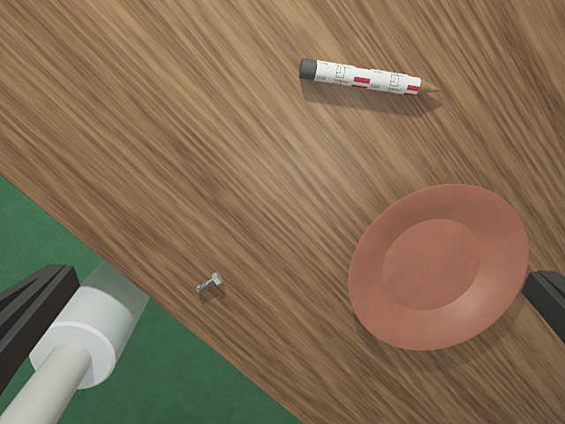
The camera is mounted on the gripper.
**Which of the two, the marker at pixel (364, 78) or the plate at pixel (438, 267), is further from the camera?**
plate

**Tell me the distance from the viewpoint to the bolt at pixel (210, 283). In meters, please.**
0.381

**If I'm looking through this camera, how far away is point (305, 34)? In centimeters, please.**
32.0

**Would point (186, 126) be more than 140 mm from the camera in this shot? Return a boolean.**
True

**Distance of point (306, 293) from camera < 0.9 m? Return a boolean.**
True

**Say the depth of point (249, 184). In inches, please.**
14.1

